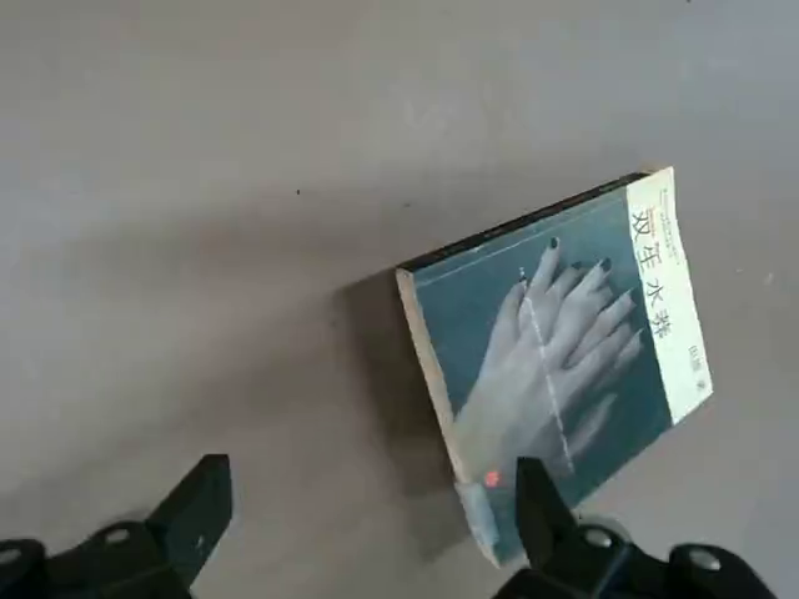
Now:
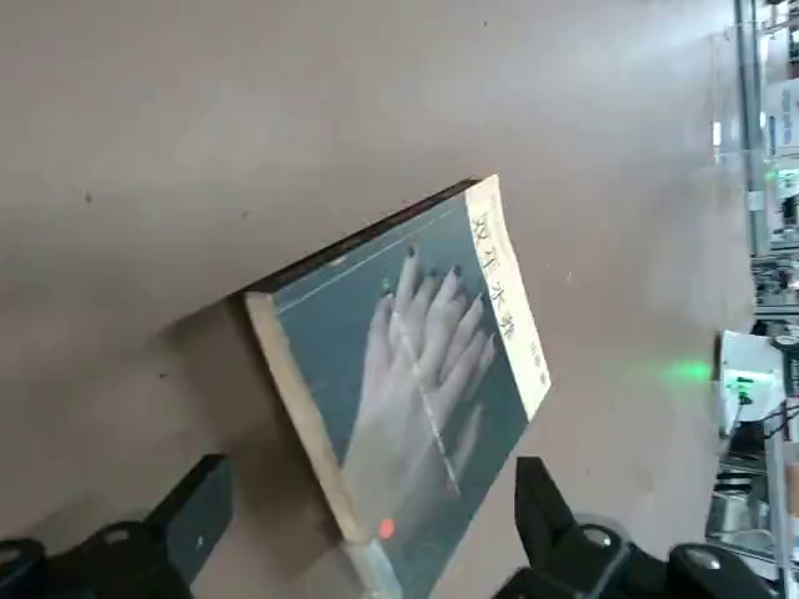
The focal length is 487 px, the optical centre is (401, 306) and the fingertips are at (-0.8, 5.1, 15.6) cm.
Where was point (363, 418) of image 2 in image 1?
[482, 383]
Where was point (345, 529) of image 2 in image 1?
[455, 470]
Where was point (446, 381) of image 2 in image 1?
[575, 366]
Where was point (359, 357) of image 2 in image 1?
[487, 331]
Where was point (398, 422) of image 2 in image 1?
[516, 393]
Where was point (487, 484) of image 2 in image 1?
[609, 470]
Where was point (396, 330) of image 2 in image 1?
[526, 313]
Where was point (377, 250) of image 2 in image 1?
[517, 240]
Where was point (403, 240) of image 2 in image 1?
[546, 232]
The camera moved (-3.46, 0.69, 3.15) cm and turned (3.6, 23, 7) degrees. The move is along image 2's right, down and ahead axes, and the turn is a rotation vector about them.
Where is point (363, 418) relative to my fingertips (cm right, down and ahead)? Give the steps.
Match in image 1: (482, 383)
Lens distortion: small
With the camera's turn undone = (482, 383) rotated by (-3.6, -23, -7) degrees = (295, 418)
Parallax in x = 295 − 363 = -68 px
Pixels from centre = 295 − 401 = -106 px
Depth = (focal length × move right − pixels from centre × move ahead) ÷ parallax = (487 × (-3.46) − (-106) × 3.15) ÷ (-68) = (-1685.02 − (-333.9)) ÷ (-68) = -1351.12 ÷ (-68) = 19.9 cm
Right of the camera = (x − centre x) × depth ÷ focal length = (363 − 401) × 19.9 ÷ 487 = -1.6 cm
Down from the camera = (y − centre y) × depth ÷ focal length = (418 − 306) × 19.9 ÷ 487 = 4.6 cm
From the fingertips = (right, down, depth) − fingertips = (-1.6, 4.6, 19.9) − (-0.8, 5.1, 15.6) = (-0.8, -0.5, 4.3) cm
Between the fingers? no
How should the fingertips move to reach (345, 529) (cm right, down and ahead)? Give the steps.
Match in image 1: (455, 470)
Lens distortion: small
With the camera's turn undone = (455, 470) rotated by (-3.6, -23, -7) degrees = (278, 515)
Parallax in x = 278 − 345 = -67 px
Pixels from centre = 278 − 401 = -123 px
Depth = (focal length × move right − pixels from centre × move ahead) ÷ parallax = (487 × (-3.46) − (-123) × 3.15) ÷ (-67) = (-1685.02 − (-387.45)) ÷ (-67) = -1297.57 ÷ (-67) = 19.4 cm
Right of the camera = (x − centre x) × depth ÷ focal length = (345 − 401) × 19.4 ÷ 487 = -2.2 cm
Down from the camera = (y − centre y) × depth ÷ focal length = (529 − 306) × 19.4 ÷ 487 = 8.9 cm
From the fingertips = (right, down, depth) − fingertips = (-2.2, 8.9, 19.4) − (-0.8, 5.1, 15.6) = (-1.4, 3.8, 3.8) cm
Between the fingers? no
